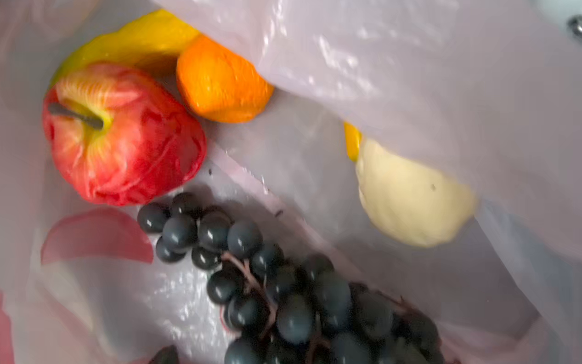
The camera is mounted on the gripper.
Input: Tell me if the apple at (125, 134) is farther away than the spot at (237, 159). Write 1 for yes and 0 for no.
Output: 0
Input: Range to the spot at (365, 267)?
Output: The distance between the lens and the spot at (365, 267) is 0.191 m.
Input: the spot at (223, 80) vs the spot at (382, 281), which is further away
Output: Comparing the spot at (382, 281) and the spot at (223, 80), the more distant object is the spot at (382, 281).
